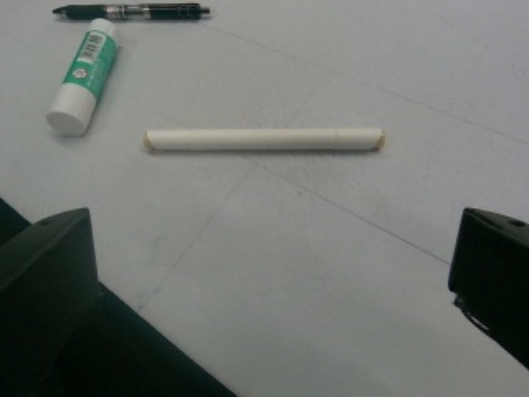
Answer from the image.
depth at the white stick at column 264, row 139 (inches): 8.6
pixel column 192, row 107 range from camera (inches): 9.8
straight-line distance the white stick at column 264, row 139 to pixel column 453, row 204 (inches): 4.3
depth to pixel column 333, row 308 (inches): 7.0
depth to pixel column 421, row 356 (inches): 6.5
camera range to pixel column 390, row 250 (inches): 7.5
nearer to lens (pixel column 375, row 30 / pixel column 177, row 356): pixel column 177, row 356
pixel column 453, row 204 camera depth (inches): 7.9
